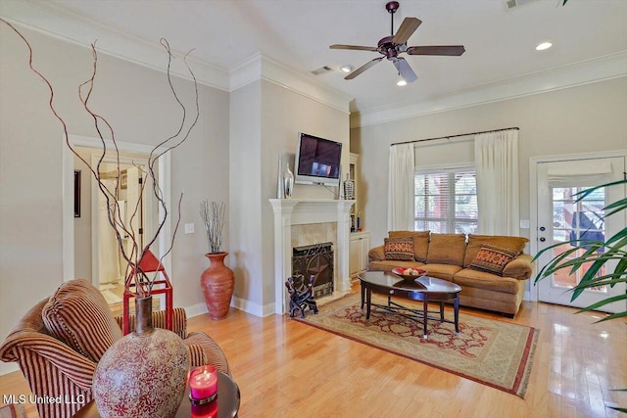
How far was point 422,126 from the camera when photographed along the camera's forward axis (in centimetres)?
563

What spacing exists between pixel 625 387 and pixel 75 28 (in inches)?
228

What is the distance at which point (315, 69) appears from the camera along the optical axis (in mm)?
4379

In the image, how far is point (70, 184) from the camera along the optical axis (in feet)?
10.2

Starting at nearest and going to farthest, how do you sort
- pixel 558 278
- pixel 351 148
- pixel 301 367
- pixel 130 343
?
pixel 130 343 → pixel 301 367 → pixel 558 278 → pixel 351 148

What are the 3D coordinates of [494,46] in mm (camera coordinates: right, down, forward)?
(2166, -1949, 3756)

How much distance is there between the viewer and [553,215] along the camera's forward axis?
4.46m

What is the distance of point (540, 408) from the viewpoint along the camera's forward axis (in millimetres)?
2195

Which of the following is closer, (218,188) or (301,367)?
(301,367)

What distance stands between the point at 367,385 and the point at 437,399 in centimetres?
52

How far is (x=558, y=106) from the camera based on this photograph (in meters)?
4.43

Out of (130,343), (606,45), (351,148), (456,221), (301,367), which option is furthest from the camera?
(351,148)

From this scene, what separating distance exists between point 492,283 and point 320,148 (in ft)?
9.66

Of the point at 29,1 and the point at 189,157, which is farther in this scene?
the point at 189,157

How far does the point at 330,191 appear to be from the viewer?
204 inches

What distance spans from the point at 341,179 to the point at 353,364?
3026 mm

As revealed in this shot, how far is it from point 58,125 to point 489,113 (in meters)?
5.64

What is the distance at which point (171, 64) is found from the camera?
3881 millimetres

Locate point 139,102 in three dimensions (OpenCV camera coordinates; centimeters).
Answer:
(-200, -123, 361)

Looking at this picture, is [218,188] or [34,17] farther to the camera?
[218,188]

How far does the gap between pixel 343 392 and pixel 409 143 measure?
4.46 meters

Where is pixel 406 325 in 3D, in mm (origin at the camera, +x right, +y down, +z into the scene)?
(1078, 1358, 3650)

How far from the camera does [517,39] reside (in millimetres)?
3596
